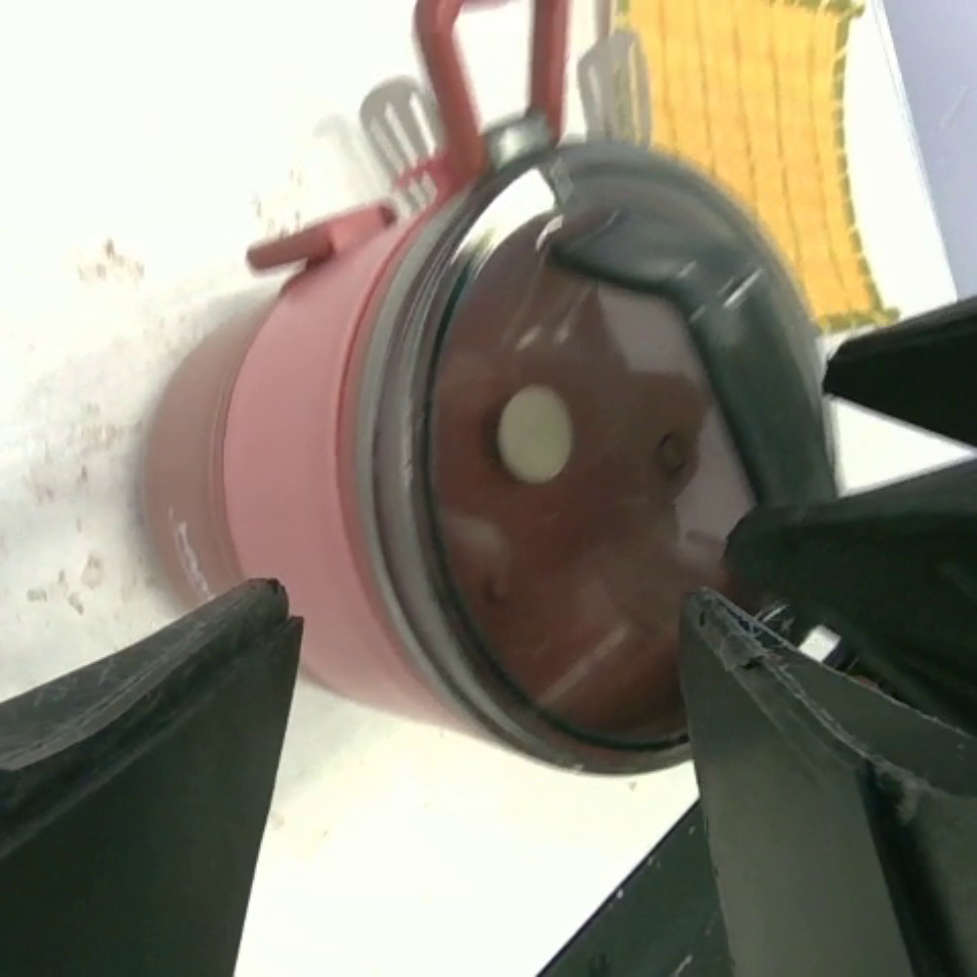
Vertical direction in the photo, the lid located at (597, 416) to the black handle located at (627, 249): up.
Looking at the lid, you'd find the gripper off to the left in this shot.
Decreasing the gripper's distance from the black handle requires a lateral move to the right.
